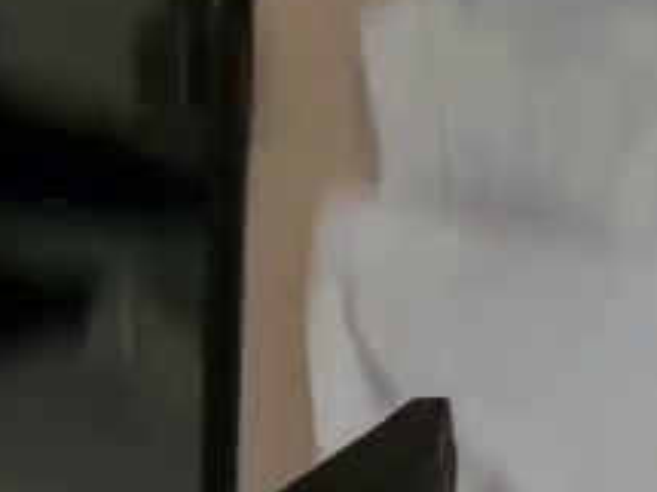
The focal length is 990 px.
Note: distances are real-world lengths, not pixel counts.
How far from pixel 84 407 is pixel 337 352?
1139 mm

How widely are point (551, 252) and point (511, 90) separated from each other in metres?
0.076

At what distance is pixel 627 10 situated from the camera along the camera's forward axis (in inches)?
16.59

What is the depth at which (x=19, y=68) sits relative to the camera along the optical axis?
5.472ft

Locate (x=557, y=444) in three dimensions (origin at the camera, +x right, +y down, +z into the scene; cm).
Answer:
(9.8, 8.5, 41.3)

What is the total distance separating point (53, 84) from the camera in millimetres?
1632

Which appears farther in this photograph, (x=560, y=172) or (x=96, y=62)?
(x=96, y=62)

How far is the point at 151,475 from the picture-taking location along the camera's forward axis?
1474mm

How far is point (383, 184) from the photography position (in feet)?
1.535

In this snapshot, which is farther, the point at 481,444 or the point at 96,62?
the point at 96,62

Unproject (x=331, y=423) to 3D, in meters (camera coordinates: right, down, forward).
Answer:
(0.003, 0.081, 0.464)

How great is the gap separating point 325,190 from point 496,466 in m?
0.153

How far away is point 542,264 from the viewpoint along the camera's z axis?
0.426 metres

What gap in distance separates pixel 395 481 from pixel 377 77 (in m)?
0.406

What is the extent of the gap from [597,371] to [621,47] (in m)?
0.142

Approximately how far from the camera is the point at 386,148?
1.540 feet

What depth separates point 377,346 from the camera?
458 millimetres

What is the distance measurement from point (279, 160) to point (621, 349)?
7.55 inches

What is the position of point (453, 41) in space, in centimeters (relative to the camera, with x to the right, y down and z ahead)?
(5.9, -9.5, 46.0)

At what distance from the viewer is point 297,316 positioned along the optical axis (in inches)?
18.93

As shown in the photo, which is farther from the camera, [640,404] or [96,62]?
[96,62]
